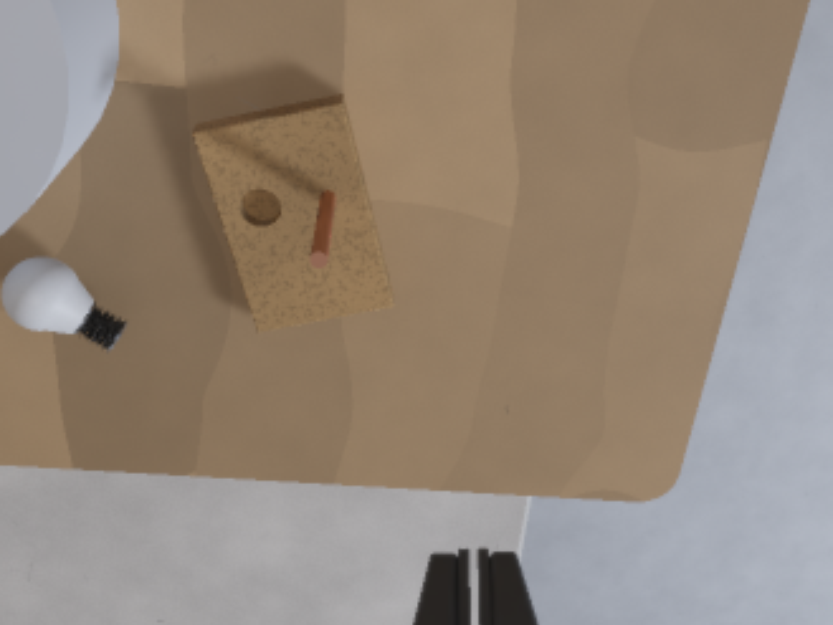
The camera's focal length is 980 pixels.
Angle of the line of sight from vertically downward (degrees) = 30
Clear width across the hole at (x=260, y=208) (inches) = 0.5
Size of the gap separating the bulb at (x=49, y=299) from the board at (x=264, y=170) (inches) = 1.5
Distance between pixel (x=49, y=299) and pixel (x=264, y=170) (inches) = 2.9
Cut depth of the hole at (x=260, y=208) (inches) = 0.2
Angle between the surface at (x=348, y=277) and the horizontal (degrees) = 0
